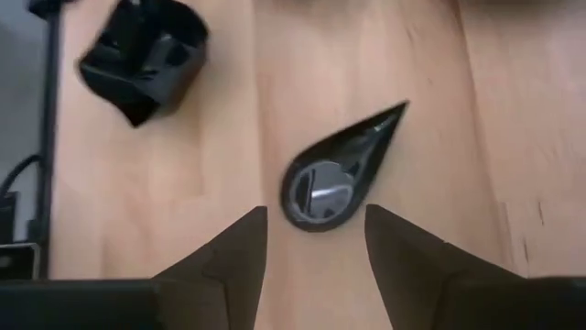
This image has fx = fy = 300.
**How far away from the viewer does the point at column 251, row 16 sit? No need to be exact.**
About 0.23 m from the camera.

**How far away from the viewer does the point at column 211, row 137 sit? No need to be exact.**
About 0.22 m from the camera.

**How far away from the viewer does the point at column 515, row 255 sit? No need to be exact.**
About 0.16 m from the camera.

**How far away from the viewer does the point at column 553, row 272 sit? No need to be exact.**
About 0.16 m from the camera.

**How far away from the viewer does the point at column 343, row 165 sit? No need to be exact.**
About 0.17 m from the camera.

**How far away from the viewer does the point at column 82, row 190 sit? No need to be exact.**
About 0.25 m from the camera.

